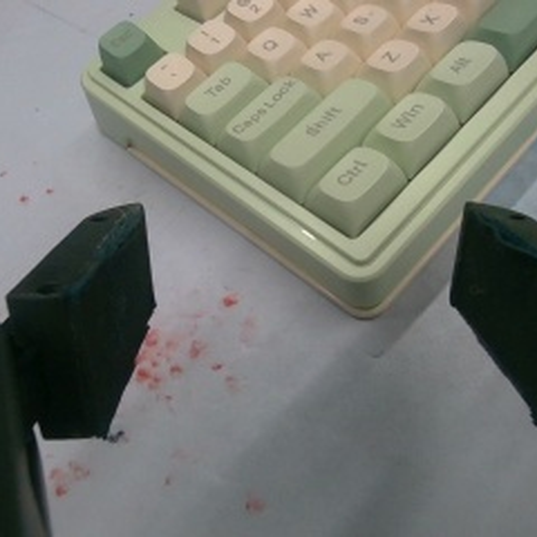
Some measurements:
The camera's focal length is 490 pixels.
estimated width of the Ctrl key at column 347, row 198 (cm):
2.2
